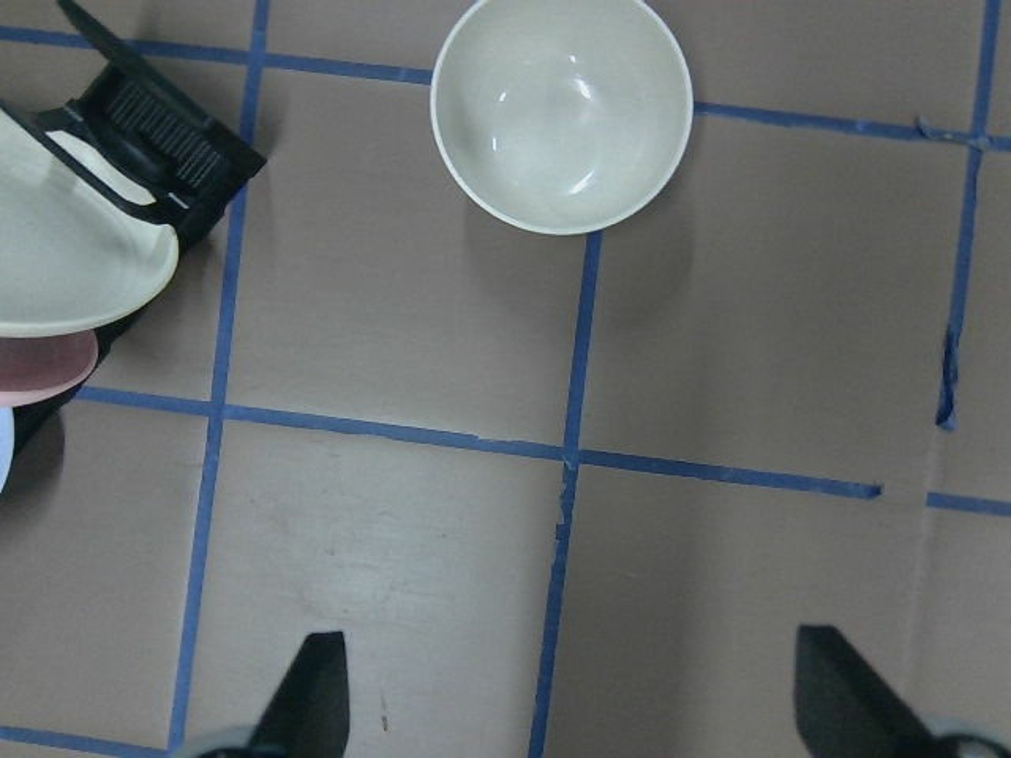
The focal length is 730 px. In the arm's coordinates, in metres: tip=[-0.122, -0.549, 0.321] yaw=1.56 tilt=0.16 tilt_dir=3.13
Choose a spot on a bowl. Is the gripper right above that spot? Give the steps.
Bowl: pixel (559, 103)
Going straight down, the gripper lands at: (533, 488)
Gap right in the image: about 0.021 m
Gap up in the image: about 0.253 m
Image right, in the arm's axes = (cos(yaw), sin(yaw)) = (cos(1.56), sin(1.56)) = (0.011, 1.000)
Image up, in the arm's axes = (-sin(yaw), cos(yaw)) = (-1.000, 0.011)
Move = gap right * image right + gap up * image up = 0.021 * (0.011, 1.000) + 0.253 * (-1.000, 0.011) = (-0.253, 0.024) m
New position = tip + move = (-0.122, -0.549) + (-0.253, 0.024) = (-0.375, -0.525) m
Length of the move = sqrt((-0.253)^2 + 0.024^2) = 0.254 m
Lined up (within 0.02 m)? 0.254 >= 0.02, so no
